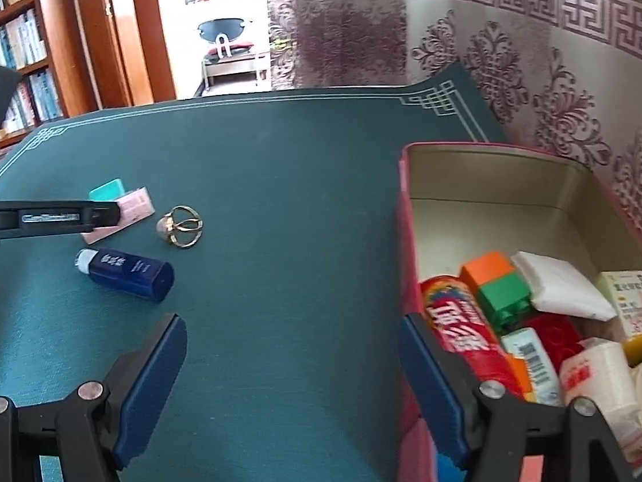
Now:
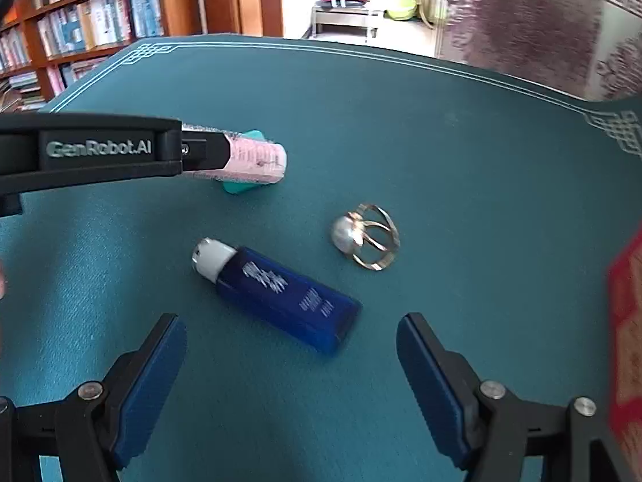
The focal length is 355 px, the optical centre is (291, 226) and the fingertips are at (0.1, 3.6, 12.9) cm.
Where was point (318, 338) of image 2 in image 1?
[144, 289]
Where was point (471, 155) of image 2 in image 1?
[272, 158]
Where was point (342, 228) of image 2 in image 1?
[161, 224]
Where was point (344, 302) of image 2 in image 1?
[157, 264]
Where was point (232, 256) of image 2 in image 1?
[96, 254]
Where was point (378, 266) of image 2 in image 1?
[189, 244]
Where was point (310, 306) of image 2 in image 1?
[136, 270]
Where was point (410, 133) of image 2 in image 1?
[226, 155]
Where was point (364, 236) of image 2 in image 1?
[174, 225]
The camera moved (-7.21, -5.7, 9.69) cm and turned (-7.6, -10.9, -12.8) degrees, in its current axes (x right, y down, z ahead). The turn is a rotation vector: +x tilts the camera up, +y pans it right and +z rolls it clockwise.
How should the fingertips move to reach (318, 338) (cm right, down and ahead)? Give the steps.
Match in image 1: (144, 289)
Lens distortion: small
Corrected for the turn = (144, 289) rotated by (7.6, 10.9, 12.8) degrees = (214, 215)
Disparity in y = 215 − 338 = -123 px
Pixels from centre = 215 − 226 = -11 px
Depth = (focal length × move down − pixels from centre × move ahead) / disparity = (355 × (-5.7) − (-11) × 9.69) / (-123) = (-2023.5 − (-106.59)) / (-123) = -1916.91 / (-123) = 15.6 cm
Right of the camera = (x − centre x) × depth / focal length = (318 − 291) × 15.6 / 355 = 1.2 cm
Down from the camera = (y − centre y) × depth / focal length = (338 − 226) × 15.6 / 355 = 4.9 cm
From the fingertips = (right, down, depth) − fingertips = (1.2, 4.9, 15.6) − (0.1, 3.6, 12.9) = (1.1, 1.3, 2.7) cm
Between the fingers? no
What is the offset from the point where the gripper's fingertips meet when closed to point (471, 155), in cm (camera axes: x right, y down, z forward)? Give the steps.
Match in image 1: (272, 158)
Lens distortion: too large to triangulate
Depth by eye ≈ 25.1 cm
Right of the camera ≈ 14.2 cm
Down from the camera ≈ -5.6 cm
From the fingertips = (right, down, depth) − fingertips = (14.2, -5.6, 25.1) − (0.1, 3.6, 12.9) = (14.1, -9.2, 12.2) cm
Between the fingers? no
